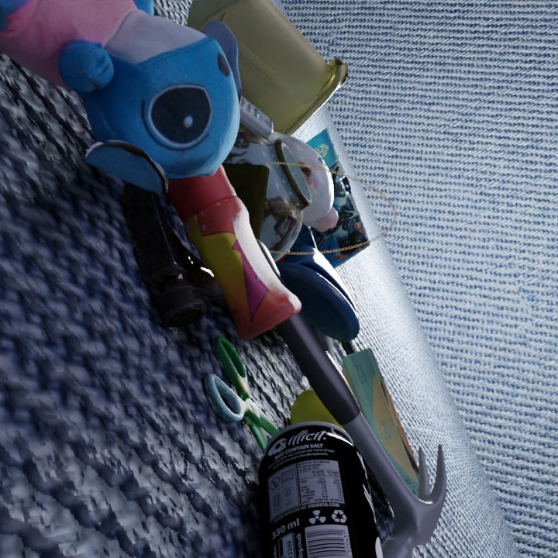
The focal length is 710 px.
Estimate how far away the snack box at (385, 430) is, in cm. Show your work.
Edges: (352, 353), (418, 494)
Physical span parallel to the image plane ≈ 19.2 cm
Span in pixels = √((418 - 352)² + (494 - 353)²) = 156 px
Depth = focal length · physical span / span in pixels = 710 · 19.2 / 156 = 87.4 cm
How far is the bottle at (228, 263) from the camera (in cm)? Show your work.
Edges: (192, 177), (272, 328)
Physical span parallel to the image plane ≈ 12.8 cm
Span in pixels = √((272 - 192)² + (328 - 177)²) = 171 px
Depth = focal length · physical span / span in pixels = 710 · 12.8 / 171 = 53.1 cm
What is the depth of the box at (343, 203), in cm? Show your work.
Edges: (309, 140), (348, 259)
Physical span parallel to the image plane ≈ 19.4 cm
Span in pixels = √((348 - 309)² + (259 - 140)²) = 125 px
Depth = focal length · physical span / span in pixels = 710 · 19.4 / 125 = 110.2 cm
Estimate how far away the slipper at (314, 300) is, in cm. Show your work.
Edges: (298, 262), (345, 341)
Physical span parallel to the image plane ≈ 9.3 cm
Span in pixels = √((345 - 298)² + (341 - 262)²) = 92 px
Depth = focal length · physical span / span in pixels = 710 · 9.3 / 92 = 71.8 cm
